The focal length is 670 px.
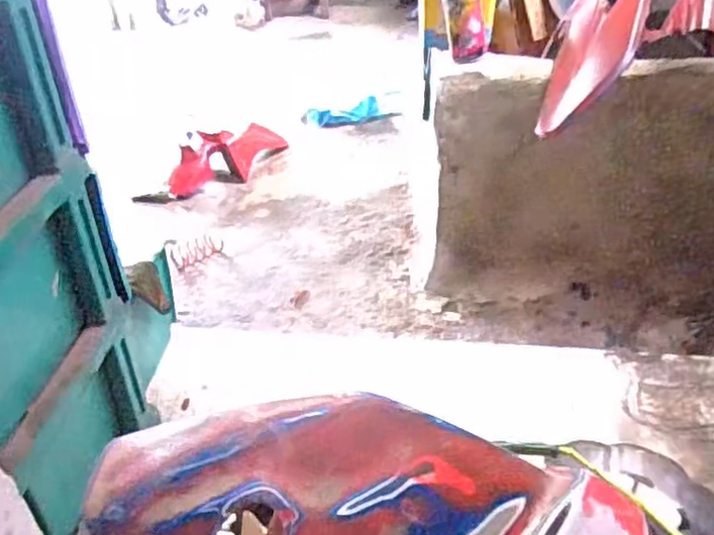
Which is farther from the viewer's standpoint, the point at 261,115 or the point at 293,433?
the point at 261,115

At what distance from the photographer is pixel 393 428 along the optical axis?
0.895ft

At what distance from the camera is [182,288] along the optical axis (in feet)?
4.910

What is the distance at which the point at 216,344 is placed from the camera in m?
1.210

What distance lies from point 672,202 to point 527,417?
19.57 inches

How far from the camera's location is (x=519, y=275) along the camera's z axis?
4.288 ft

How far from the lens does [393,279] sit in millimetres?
1462

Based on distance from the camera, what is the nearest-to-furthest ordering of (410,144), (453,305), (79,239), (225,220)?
(79,239)
(453,305)
(225,220)
(410,144)

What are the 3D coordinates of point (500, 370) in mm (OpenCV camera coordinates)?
(240, 176, 1160)

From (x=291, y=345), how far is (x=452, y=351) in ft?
0.972

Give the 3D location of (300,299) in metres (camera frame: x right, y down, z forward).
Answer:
(-0.121, 0.068, 1.415)

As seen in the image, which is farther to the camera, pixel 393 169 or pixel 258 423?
pixel 393 169

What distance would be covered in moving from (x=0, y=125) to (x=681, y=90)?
1084mm

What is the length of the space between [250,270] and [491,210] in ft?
1.812

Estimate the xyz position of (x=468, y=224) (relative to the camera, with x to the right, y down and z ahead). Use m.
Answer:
(0.214, -0.083, 1.336)

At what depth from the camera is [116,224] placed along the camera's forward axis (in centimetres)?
165.4

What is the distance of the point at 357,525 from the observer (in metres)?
0.244

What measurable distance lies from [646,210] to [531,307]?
26.6cm

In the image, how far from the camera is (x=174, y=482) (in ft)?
0.726

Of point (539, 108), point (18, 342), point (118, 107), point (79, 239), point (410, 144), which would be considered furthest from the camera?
point (118, 107)

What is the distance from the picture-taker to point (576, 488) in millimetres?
332

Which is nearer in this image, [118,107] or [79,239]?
[79,239]

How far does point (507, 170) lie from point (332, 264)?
432mm
